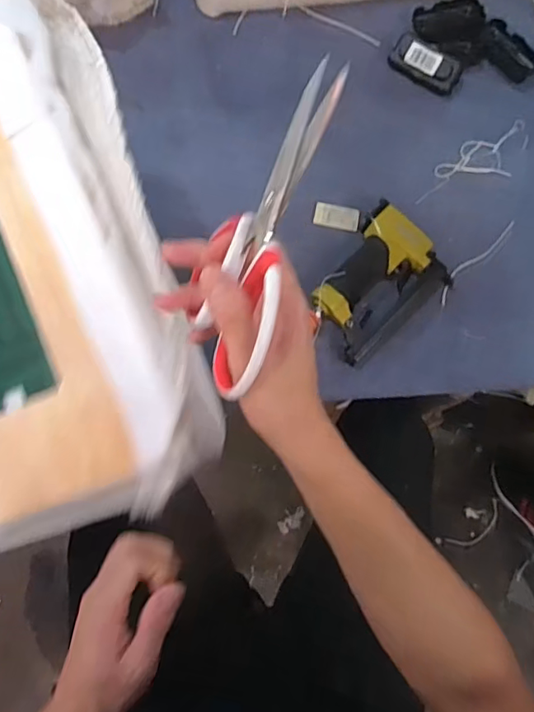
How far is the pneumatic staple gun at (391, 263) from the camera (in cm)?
70.8
